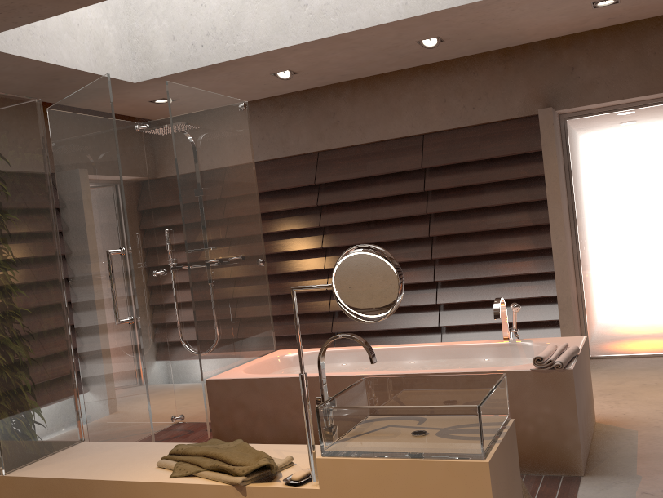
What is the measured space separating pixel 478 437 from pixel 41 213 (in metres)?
1.65

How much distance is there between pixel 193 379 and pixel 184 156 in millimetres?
1808

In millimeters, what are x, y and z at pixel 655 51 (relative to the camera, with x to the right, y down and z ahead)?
(2370, -1441, 5343)

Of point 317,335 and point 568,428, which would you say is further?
point 317,335

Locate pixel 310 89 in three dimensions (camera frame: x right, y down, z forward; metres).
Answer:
(-0.19, -1.41, 6.45)

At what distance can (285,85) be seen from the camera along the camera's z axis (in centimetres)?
594

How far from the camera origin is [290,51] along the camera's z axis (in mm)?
4921

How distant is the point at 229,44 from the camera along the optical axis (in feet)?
16.2

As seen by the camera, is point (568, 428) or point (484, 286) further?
point (484, 286)

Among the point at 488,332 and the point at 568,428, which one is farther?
the point at 488,332

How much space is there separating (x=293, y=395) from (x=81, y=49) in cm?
272

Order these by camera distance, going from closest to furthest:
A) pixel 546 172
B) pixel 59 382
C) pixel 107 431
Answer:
1. pixel 59 382
2. pixel 107 431
3. pixel 546 172

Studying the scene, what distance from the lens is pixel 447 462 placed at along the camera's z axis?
1640 millimetres

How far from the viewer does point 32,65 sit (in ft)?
14.9

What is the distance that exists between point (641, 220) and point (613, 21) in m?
1.55

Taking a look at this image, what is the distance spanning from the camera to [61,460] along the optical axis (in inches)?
90.7

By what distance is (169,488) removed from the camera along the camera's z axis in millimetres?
1956

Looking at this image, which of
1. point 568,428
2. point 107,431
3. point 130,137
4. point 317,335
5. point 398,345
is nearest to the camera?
point 568,428

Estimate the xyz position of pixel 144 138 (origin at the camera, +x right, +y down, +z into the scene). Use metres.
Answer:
(-1.35, -0.80, 5.25)

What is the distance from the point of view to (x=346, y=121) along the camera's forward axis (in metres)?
6.33

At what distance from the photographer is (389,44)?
5.03 meters

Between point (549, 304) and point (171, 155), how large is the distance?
3.12 meters

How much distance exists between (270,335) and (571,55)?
3.13 metres
